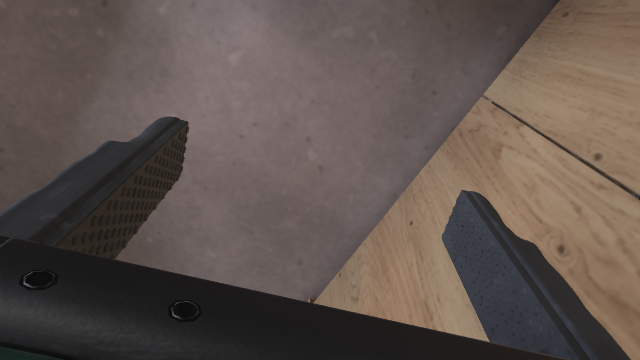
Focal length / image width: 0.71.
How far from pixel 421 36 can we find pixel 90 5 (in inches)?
21.95

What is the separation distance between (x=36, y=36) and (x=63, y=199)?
2.761 feet

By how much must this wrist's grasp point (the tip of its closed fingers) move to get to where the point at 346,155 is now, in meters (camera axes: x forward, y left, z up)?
(0.672, -0.049, 0.047)

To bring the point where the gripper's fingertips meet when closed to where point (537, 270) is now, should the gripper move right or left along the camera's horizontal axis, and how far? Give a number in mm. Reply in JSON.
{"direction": "right", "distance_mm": 62}

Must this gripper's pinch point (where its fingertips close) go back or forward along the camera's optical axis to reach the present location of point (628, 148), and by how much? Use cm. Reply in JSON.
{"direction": "forward", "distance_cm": 21.5}

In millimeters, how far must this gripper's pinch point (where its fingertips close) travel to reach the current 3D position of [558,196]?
348

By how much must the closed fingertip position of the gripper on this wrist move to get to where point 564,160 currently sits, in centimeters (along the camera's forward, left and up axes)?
(28.1, -24.9, 2.1)

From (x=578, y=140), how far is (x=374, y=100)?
1.321 feet

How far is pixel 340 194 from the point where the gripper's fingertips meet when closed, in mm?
704

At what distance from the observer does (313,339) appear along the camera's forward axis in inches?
2.67

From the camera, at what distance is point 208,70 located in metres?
0.802

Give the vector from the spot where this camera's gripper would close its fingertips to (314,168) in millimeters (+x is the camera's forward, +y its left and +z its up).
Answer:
(682, 11, 23)

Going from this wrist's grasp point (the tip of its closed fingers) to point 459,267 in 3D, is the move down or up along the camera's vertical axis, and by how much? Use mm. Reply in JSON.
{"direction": "down", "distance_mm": 31}

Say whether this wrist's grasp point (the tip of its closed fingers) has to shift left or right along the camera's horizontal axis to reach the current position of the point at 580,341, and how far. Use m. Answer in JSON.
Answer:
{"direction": "right", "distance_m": 0.059}

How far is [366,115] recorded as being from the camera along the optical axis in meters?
0.828

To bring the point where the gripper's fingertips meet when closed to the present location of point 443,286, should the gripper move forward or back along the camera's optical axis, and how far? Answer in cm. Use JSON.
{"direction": "forward", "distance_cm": 34.6}

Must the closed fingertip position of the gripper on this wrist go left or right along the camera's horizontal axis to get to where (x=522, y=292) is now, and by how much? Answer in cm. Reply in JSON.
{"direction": "right", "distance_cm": 5.5}

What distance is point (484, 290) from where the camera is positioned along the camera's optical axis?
0.478ft

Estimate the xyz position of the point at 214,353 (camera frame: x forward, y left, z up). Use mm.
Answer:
(61, 14, -23)

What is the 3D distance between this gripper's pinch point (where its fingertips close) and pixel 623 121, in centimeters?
37.3
